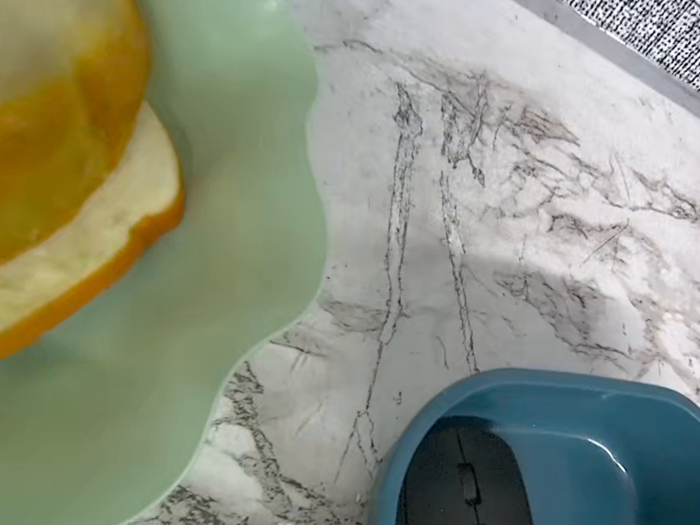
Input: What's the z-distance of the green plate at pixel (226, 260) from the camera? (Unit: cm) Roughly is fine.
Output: About 22 centimetres.
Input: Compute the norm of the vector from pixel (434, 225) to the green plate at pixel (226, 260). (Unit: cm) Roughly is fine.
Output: About 10 centimetres.
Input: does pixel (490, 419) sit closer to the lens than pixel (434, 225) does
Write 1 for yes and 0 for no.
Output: 1
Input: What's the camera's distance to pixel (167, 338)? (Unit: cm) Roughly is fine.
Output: About 21 centimetres.
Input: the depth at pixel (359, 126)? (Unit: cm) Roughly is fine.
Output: About 27 centimetres.
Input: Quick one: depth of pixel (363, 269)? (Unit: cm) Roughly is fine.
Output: About 26 centimetres.
